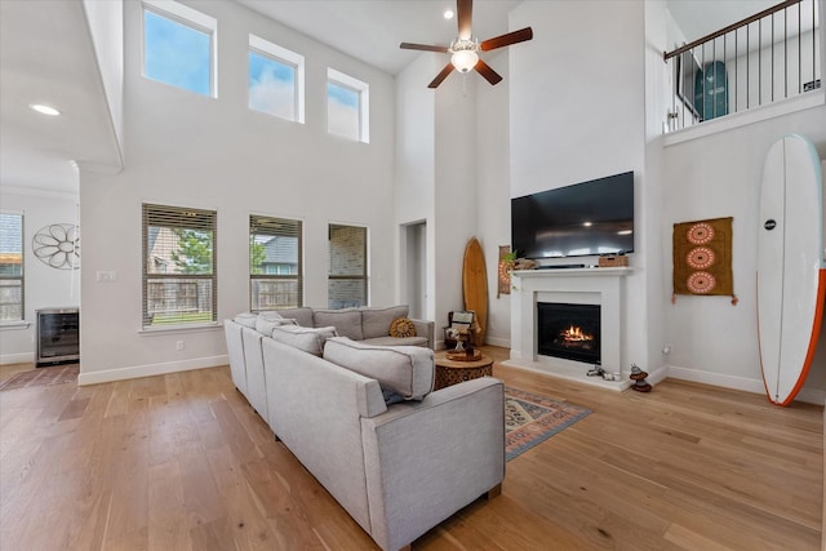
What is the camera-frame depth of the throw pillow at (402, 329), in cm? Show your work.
Edge pixels: (388, 329), (416, 329)
Real span across the view ≈ 36.6 cm
Span in pixels = 416 − 388 = 28 px
Focal length ≈ 340 px
Depth = focal length × real span / span in pixels = 340 × 36.6 / 28 = 444.4 cm
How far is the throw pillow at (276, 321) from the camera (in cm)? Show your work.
Edge pixels: (261, 334), (295, 319)
Real span across the view ≈ 30.0 cm
Span in pixels = √((295 − 261)² + (334 − 319)²) = 37 px
Depth = focal length × real span / span in pixels = 340 × 30.0 / 37 = 275.7 cm
